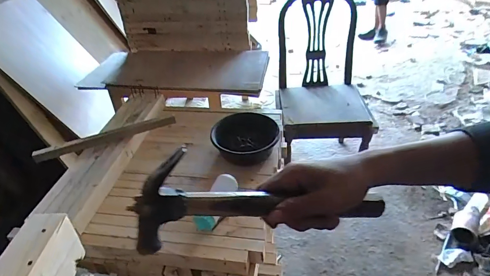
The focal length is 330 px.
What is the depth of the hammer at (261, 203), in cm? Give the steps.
Edges: (136, 244), (385, 203)
True size parallel to the image plane ≈ 25.9 cm
Size in pixels = sqrt((385 - 136)^2 + (244 - 203)^2) = 252 px
Depth = focal length * true size / size in pixels = 330 * 25.9 / 252 = 33.9 cm
